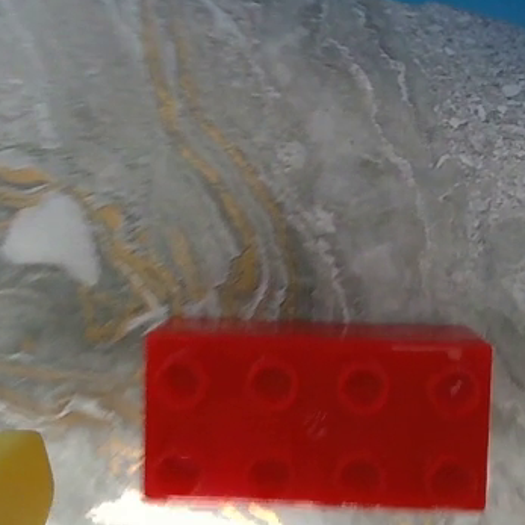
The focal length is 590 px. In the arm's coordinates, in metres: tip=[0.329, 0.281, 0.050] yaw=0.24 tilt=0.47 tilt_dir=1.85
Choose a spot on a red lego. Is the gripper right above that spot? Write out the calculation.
Red lego: pixel (318, 415)
Spot straight below the gripper: (324, 428)
Gap right in the image ≈ 0.000 m
Gap up in the image ≈ 0.003 m
Image right, in the arm's axes = (cos(yaw), sin(yaw)) = (cos(0.24), sin(0.24)) = (0.971, 0.238)
Image up, in the arm's axes = (-sin(yaw), cos(yaw)) = (-0.238, 0.971)
Move = gap right × image right + gap up × image up = 0.000 × (0.971, 0.238) + 0.003 × (-0.238, 0.971) = (-0.001, 0.003) m
Goal = tip + move = (0.329, 0.281) + (-0.001, 0.003) = (0.328, 0.284) m
Length of the move = √((-0.001)² + 0.003²) = 0.003 m
Lined up (within 0.02 m)? 0.003 < 0.02, so yes
